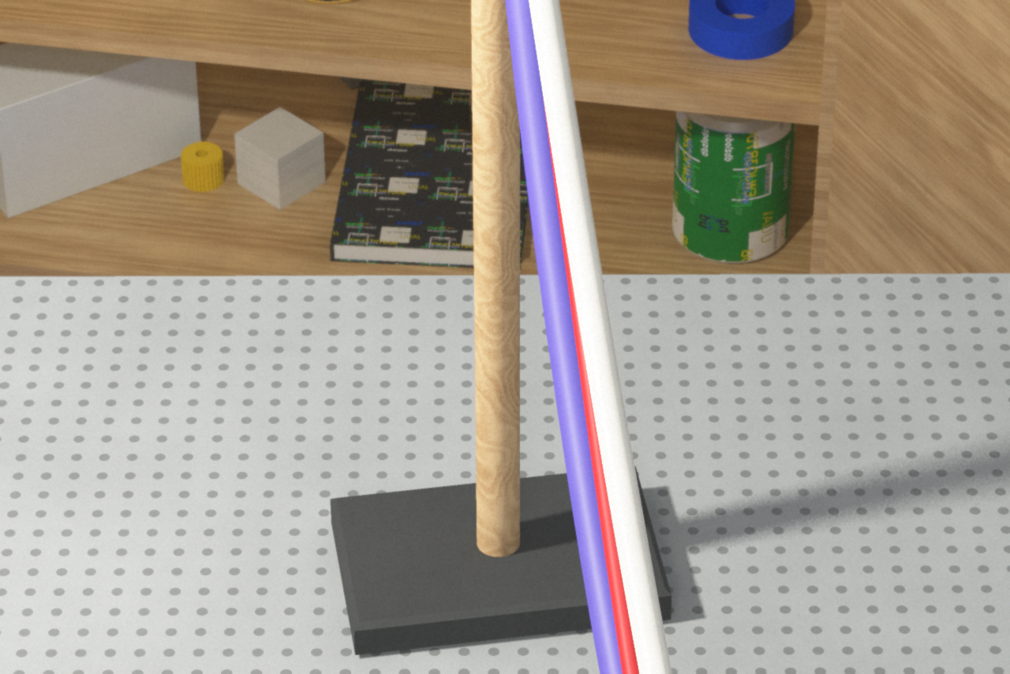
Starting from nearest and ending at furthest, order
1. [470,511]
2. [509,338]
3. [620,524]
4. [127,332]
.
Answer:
[620,524], [509,338], [470,511], [127,332]

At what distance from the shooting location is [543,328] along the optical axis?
1.374 m

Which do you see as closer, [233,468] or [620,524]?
[620,524]

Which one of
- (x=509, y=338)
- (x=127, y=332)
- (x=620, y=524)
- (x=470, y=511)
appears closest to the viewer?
(x=620, y=524)

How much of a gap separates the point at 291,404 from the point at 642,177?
1.109 m

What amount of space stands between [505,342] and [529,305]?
0.186 m

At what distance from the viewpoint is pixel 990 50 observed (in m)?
1.998

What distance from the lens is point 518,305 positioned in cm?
119.5

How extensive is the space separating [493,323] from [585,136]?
1.279m

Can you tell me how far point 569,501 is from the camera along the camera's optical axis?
1.280 metres

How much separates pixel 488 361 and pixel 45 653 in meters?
0.181

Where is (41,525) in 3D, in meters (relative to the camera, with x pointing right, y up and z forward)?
(-0.160, -0.065, 1.293)

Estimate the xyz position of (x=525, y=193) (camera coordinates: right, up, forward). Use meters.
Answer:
(0.013, 0.091, 2.394)

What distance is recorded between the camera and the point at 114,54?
2391 mm

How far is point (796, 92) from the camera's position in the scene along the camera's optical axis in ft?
7.163

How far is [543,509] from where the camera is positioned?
4.188 feet

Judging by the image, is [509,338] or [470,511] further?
[470,511]

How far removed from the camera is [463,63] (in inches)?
86.88

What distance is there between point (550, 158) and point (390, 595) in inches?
9.71

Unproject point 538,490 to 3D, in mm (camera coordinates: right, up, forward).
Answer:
(11, -52, 1284)

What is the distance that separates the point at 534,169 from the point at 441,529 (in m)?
0.252

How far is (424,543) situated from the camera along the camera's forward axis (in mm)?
1264
